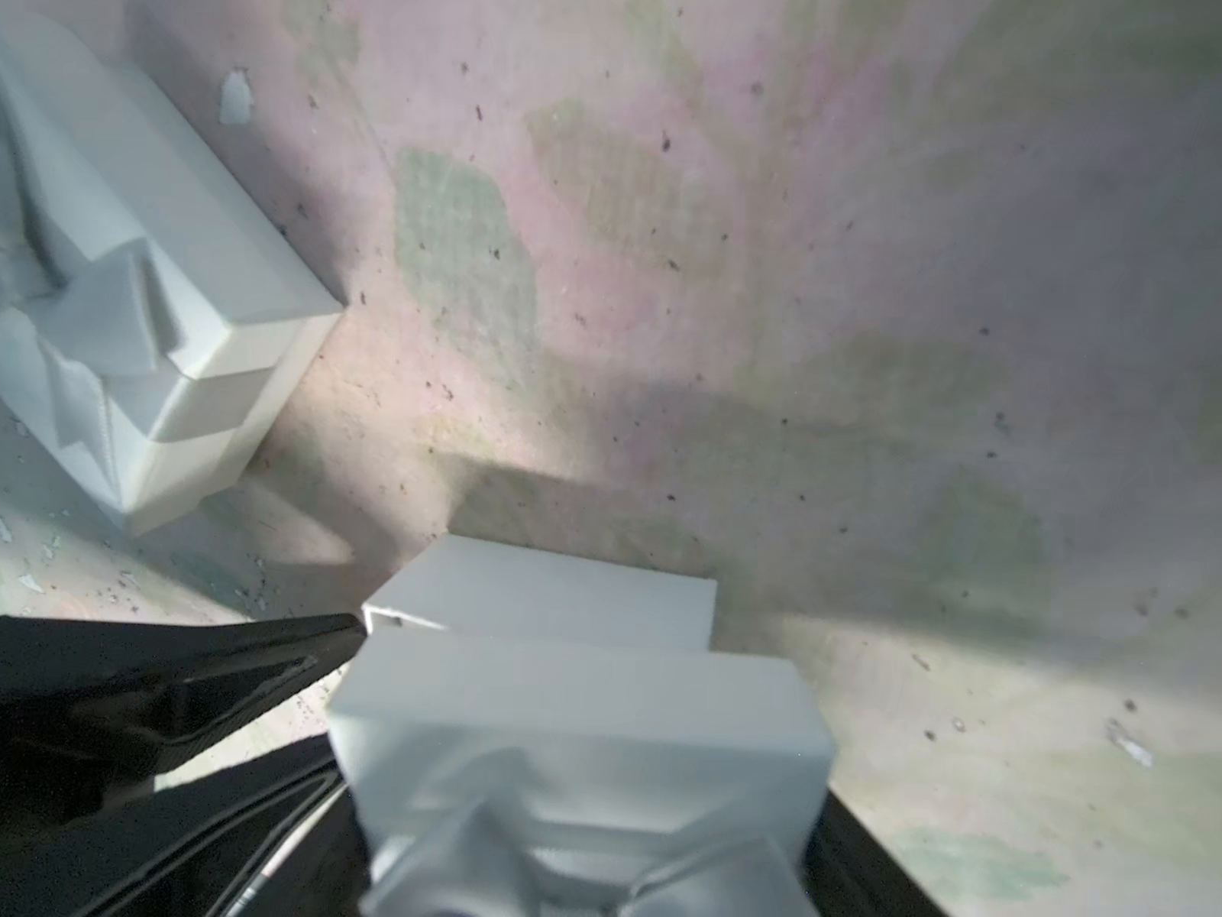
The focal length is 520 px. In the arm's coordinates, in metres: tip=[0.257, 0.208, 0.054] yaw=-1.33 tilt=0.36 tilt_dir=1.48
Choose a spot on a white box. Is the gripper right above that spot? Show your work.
White box: pixel (473, 587)
Going straight down, the gripper lands at: (627, 632)
Gap right in the image ≈ -0.033 m
Gap up in the image ≈ 0.016 m
Image right, in the arm's axes = (cos(yaw), sin(yaw)) = (cos(-1.33), sin(-1.33)) = (0.238, -0.971)
Image up, in the arm's axes = (-sin(yaw), cos(yaw)) = (0.971, 0.238)
Move = gap right × image right + gap up × image up = -0.033 × (0.238, -0.971) + 0.016 × (0.971, 0.238) = (0.008, 0.036) m
New position = tip + move = (0.257, 0.208) + (0.008, 0.036) = (0.265, 0.244) m
Length of the move = √(0.008² + 0.036²) = 0.037 m
Lined up (within 0.02 m)? 0.037 ≥ 0.02, so no
